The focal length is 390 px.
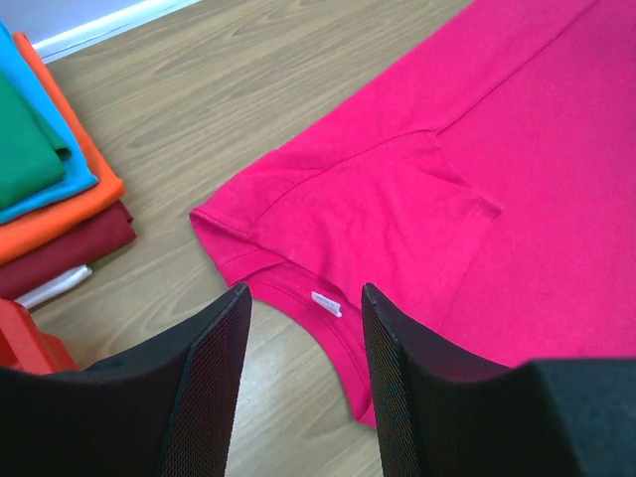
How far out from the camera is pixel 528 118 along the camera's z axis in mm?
416

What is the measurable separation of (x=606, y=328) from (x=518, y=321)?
8.2 cm

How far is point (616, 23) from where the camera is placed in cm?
47.1

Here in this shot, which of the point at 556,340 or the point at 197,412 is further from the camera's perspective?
the point at 556,340

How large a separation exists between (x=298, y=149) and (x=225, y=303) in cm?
27.6

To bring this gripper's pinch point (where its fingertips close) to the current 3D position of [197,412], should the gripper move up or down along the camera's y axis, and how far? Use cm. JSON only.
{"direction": "down", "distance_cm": 1.9}

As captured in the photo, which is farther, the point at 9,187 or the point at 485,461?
the point at 9,187

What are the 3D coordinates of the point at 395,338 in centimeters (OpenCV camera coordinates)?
(1.7, 2.2, 9.1)

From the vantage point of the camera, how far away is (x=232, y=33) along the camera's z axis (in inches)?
17.19

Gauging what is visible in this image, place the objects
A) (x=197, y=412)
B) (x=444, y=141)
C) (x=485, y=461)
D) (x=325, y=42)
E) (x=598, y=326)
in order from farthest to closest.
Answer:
(x=325, y=42)
(x=444, y=141)
(x=598, y=326)
(x=197, y=412)
(x=485, y=461)

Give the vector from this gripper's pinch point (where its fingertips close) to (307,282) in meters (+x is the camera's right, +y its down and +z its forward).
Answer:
(-0.005, 0.016, 0.192)

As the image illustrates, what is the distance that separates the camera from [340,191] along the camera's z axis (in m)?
0.37

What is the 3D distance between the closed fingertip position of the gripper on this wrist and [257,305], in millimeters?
196

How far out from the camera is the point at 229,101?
1.329ft

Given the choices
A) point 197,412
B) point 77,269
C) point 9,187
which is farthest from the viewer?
point 77,269

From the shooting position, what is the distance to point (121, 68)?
0.41 m

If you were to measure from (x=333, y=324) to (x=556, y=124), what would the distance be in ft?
1.07

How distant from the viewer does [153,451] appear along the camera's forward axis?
66mm

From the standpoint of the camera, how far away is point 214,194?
0.35m

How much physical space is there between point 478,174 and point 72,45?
0.46 meters

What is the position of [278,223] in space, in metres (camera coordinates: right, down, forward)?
(-0.038, -0.018, 0.353)

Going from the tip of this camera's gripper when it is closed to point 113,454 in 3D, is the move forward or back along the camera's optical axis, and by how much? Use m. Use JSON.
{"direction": "back", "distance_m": 0.091}

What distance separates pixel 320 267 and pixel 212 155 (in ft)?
0.51

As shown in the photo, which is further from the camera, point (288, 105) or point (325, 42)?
point (325, 42)

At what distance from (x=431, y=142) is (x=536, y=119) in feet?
0.42

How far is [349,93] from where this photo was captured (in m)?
0.42

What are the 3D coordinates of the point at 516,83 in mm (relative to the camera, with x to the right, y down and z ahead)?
(219, -178, 431)
